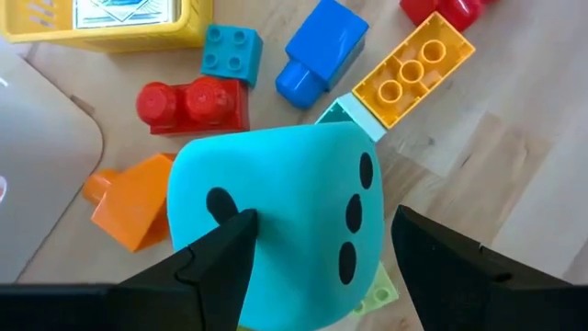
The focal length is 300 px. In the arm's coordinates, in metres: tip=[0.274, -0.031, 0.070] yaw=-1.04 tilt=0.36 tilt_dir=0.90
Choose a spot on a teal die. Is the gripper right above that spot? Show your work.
Teal die: at (286, 221)
Going straight down, the gripper lands at: (324, 220)
Gap right in the picture ≈ -0.012 m
Gap up in the picture ≈ 0.002 m
Picture right, in the arm's axes = (cos(yaw), sin(yaw)) = (cos(-1.04), sin(-1.04)) = (0.506, -0.862)
Picture up, in the arm's axes = (-sin(yaw), cos(yaw)) = (0.862, 0.506)
Move = gap right × picture right + gap up × picture up = -0.012 × (0.506, -0.862) + 0.002 × (0.862, 0.506) = (-0.004, 0.011) m
Goal = tip + move = (0.274, -0.031) + (-0.004, 0.011) = (0.270, -0.020) m
Length of the move = √((-0.004)² + 0.011²) = 0.012 m
Lined up (within 0.02 m)? 0.012 < 0.02, so yes
